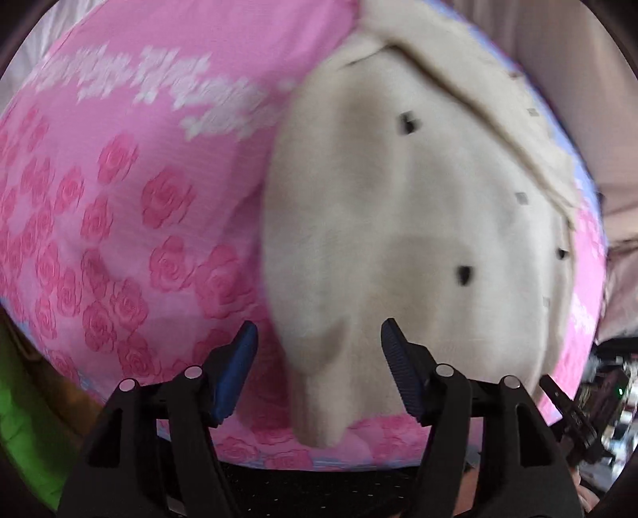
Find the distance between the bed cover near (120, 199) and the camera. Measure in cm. 11.2 centimeters
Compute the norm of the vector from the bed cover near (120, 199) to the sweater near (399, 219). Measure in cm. 17.6 centimeters
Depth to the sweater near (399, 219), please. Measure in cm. 14.4 centimeters
